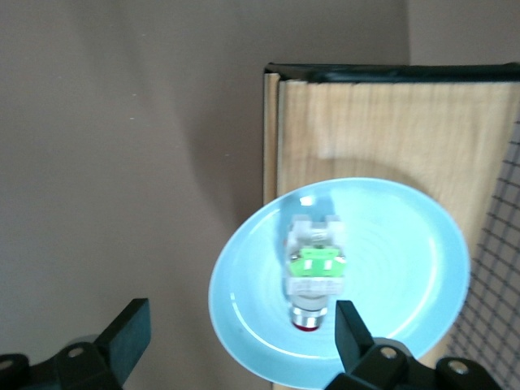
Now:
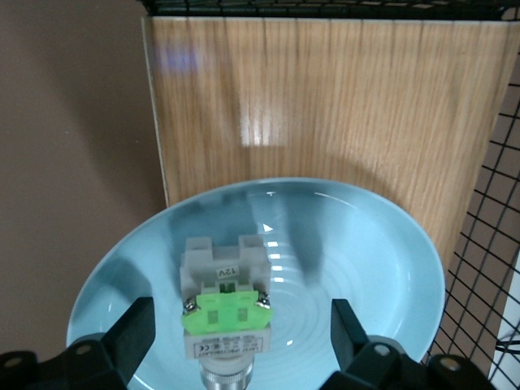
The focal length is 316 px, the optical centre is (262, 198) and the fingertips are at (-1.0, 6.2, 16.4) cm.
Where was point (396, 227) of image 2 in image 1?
[434, 219]
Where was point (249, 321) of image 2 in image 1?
[331, 270]
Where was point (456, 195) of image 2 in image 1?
[477, 199]
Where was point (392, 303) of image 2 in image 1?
[428, 278]
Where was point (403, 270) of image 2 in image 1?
[437, 251]
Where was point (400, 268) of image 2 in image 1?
[435, 250]
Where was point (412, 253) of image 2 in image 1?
[444, 238]
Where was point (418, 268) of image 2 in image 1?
[449, 250]
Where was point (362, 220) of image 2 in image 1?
[409, 211]
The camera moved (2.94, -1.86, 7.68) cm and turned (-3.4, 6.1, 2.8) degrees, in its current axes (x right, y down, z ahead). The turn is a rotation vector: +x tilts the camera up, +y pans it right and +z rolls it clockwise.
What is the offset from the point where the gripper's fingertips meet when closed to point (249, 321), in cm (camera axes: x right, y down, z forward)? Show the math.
Same point in image 1: (331, 270)
Lens distortion: small
Corrected for the turn = (331, 270) rotated by (3.4, -6.1, -2.8) degrees = (299, 247)
Disparity in y = 247 − 321 = -74 px
Pixels from centre = 247 − 198 = 49 px
Depth = (focal length × move down − pixels from centre × move ahead) / disparity = (316 × (-1.86) − 49 × 7.68) / (-74) = (-587.76 − 376.32) / (-74) = -964.08 / (-74) = 13.0 cm
Right of the camera = (x − centre x) × depth / focal length = (249 − 262) × 13.0 / 316 = -0.5 cm
Down from the camera = (y − centre y) × depth / focal length = (321 − 198) × 13.0 / 316 = 5.1 cm
From the fingertips = (right, down, depth) − fingertips = (-0.5, 5.1, 13.0) − (-1.0, 6.2, 16.4) = (0.5, -1.1, -3.4) cm
Would the fingertips close on that exact spot? maybe
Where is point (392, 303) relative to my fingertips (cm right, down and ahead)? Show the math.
Same point in image 1: (428, 278)
Lens distortion: small
Corrected for the turn = (428, 278) rotated by (3.4, -6.1, -2.8) degrees = (389, 248)
Disparity in y = 248 − 303 = -55 px
Pixels from centre = 248 − 198 = 50 px
Depth = (focal length × move down − pixels from centre × move ahead) / disparity = (316 × (-1.86) − 50 × 7.68) / (-55) = (-587.76 − 384) / (-55) = -971.76 / (-55) = 17.7 cm
Right of the camera = (x − centre x) × depth / focal length = (392 − 262) × 17.7 / 316 = 7.3 cm
Down from the camera = (y − centre y) × depth / focal length = (303 − 198) × 17.7 / 316 = 5.9 cm
From the fingertips = (right, down, depth) − fingertips = (7.3, 5.9, 17.7) − (-1.0, 6.2, 16.4) = (8.3, -0.3, 1.3) cm
Would the fingertips close on that exact spot? no
